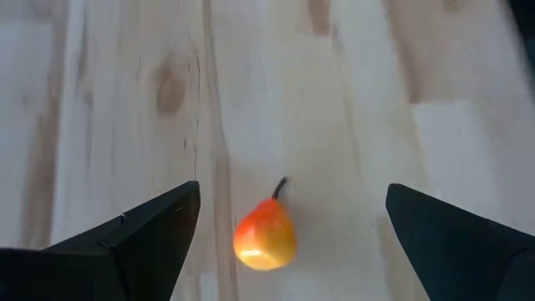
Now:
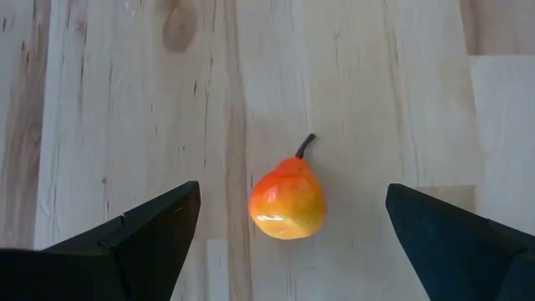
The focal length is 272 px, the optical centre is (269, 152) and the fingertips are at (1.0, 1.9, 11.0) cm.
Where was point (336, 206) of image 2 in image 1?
[308, 239]
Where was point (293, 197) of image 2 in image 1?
[269, 232]
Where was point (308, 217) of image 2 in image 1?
[282, 250]
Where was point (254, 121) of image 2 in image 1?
[236, 170]
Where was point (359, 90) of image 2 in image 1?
[322, 137]
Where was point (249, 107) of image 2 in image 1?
[231, 158]
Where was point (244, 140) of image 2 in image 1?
[228, 187]
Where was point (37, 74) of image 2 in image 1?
[51, 138]
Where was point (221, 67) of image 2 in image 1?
[206, 125]
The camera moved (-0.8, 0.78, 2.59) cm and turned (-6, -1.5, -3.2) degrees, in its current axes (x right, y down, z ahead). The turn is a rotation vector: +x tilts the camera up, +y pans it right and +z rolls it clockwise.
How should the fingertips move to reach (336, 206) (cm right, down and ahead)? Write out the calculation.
Same point in image 1: (308, 239)
Lens distortion: small
Without the rotation = (308, 239) rotated by (6, 1.5, 3.2) degrees = (310, 211)
Disparity in x = 310 - 336 = -26 px
Pixels from centre = 310 - 269 = 41 px
Depth = (focal length × move right - pixels from centre × move ahead) / disparity = (272 × (-0.8) - 41 × 2.59) / (-26) = (-217.6 - 106.19) / (-26) = -323.79 / (-26) = 12.5 cm
Right of the camera = (x - centre x) × depth / focal length = (336 - 269) × 12.5 / 272 = 3.1 cm
Down from the camera = (y - centre y) × depth / focal length = (206 - 152) × 12.5 / 272 = 2.5 cm
Offset = (right, down, depth) - fingertips = (3.1, 2.5, 12.5) - (1.0, 1.9, 11.0) = (2.1, 0.6, 1.5) cm
Between the fingers? maybe
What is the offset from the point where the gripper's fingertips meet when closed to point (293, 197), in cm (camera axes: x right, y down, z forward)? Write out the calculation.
Same point in image 1: (269, 232)
Lens distortion: small
Without the rotation = (269, 232) rotated by (6, 1.5, 3.2) degrees = (272, 202)
Disparity in x = 272 - 293 = -21 px
Pixels from centre = 272 - 269 = 3 px
Depth = (focal length × move right - pixels from centre × move ahead) / disparity = (272 × (-0.8) - 3 × 2.59) / (-21) = (-217.6 - 7.77) / (-21) = -225.37 / (-21) = 10.7 cm
Right of the camera = (x - centre x) × depth / focal length = (293 - 269) × 10.7 / 272 = 0.9 cm
Down from the camera = (y - centre y) × depth / focal length = (197 - 152) × 10.7 / 272 = 1.8 cm
Offset = (right, down, depth) - fingertips = (0.9, 1.8, 10.7) - (1.0, 1.9, 11.0) = (-0.1, -0.1, -0.3) cm
Between the fingers? yes
